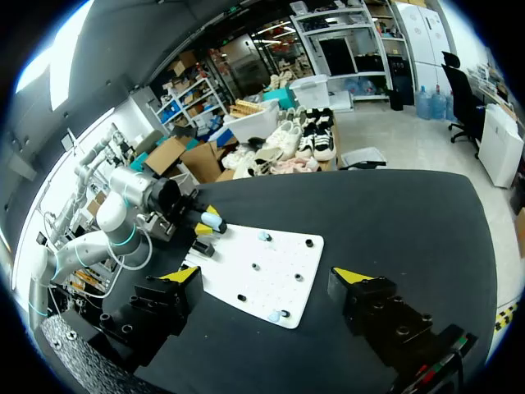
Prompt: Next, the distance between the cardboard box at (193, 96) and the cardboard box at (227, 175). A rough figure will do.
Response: roughly 124 in

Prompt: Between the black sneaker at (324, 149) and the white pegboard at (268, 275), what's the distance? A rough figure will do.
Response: roughly 27 in

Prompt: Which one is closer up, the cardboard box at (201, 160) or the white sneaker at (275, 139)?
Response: the white sneaker

